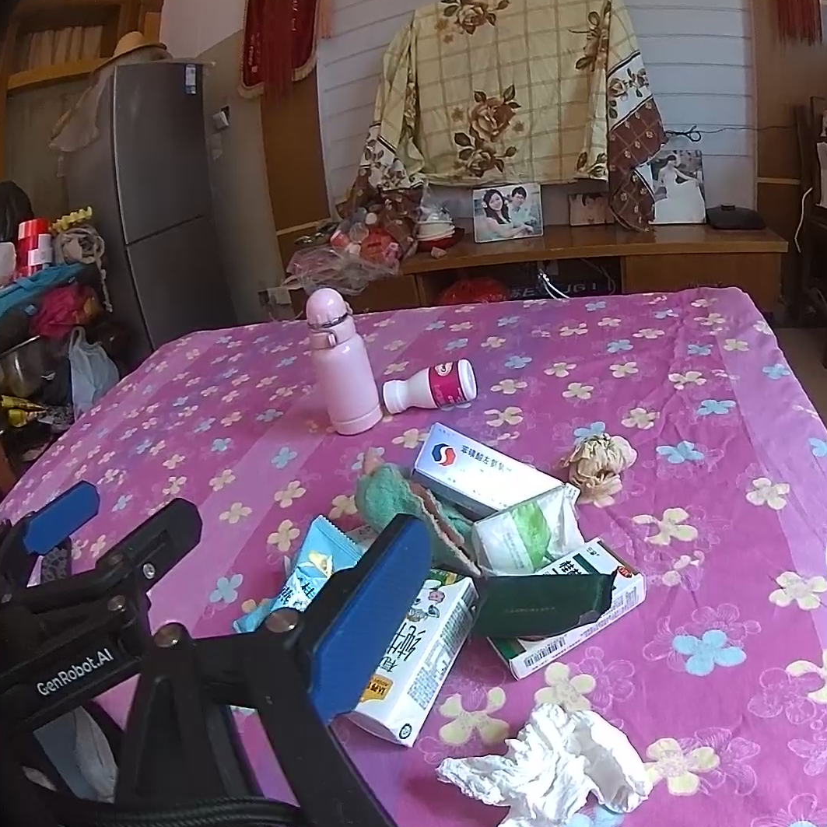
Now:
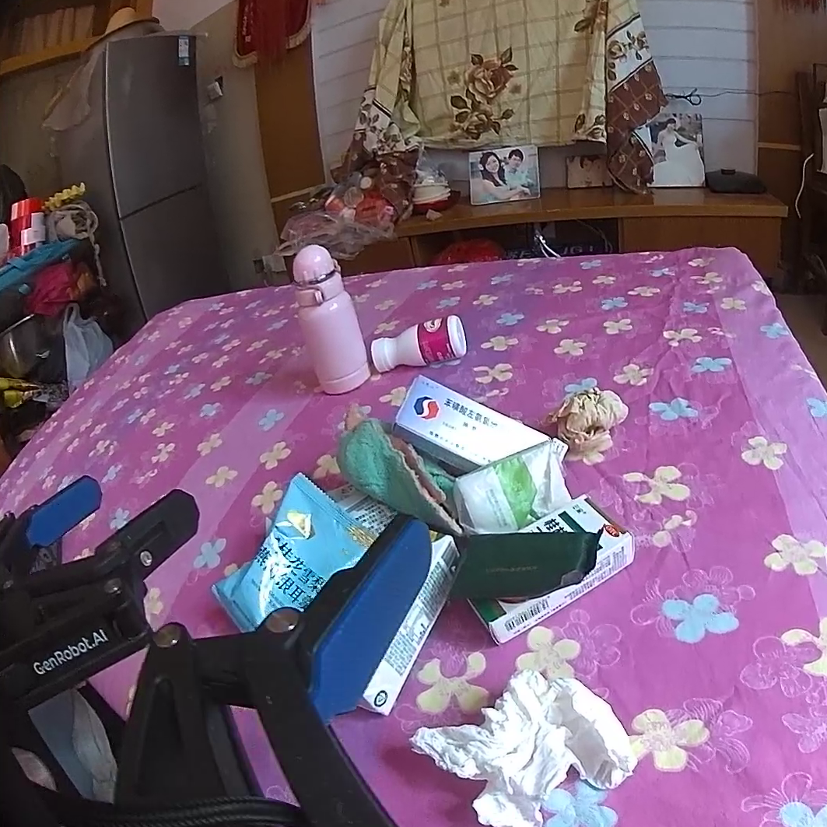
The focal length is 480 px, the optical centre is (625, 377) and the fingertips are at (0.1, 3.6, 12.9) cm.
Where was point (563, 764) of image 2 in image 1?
[583, 790]
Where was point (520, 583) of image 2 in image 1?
[538, 623]
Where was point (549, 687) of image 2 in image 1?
[569, 719]
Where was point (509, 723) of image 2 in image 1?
[531, 753]
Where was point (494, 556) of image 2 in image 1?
[512, 597]
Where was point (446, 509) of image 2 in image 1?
[465, 552]
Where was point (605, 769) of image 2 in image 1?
[622, 793]
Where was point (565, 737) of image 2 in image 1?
[584, 765]
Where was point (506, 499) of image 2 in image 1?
[523, 542]
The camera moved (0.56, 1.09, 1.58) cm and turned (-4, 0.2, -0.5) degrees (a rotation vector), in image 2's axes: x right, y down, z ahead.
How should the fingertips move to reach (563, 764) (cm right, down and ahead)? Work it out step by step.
Match in image 1: (583, 790)
Lens distortion: too large to triangulate
Estimated depth ~ 16.6 cm
Right of the camera ~ -2.9 cm
Down from the camera ~ 17.8 cm
From the fingertips = (right, down, depth) - fingertips = (-2.9, 17.8, 16.6) - (0.1, 3.6, 12.9) = (-3.0, 14.2, 3.7) cm
Between the fingers? no
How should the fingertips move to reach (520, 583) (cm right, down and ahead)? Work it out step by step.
Match in image 1: (538, 623)
Lens distortion: significant, but it mostly cancels in the depth
Without the rotation = (538, 623) rotated by (4, -0.2, 0.5) degrees = (537, 581)
Disparity in x = 537 - 520 = 17 px
Pixels from centre = 537 - 625 = -88 px
Depth = (focal length * move right - pixels from centre * move ahead) / disparity = (480 * 0.56 - (-88) * 1.58) / 17 = (268.8 - (-139.04)) / 17 = 407.84 / 17 = 24.0 cm
Right of the camera ~ -5.8 cm
Down from the camera ~ 11.3 cm
From the fingertips = (right, down, depth) - fingertips = (-5.8, 11.3, 24.0) - (0.1, 3.6, 12.9) = (-5.9, 7.7, 11.1) cm
Between the fingers? no
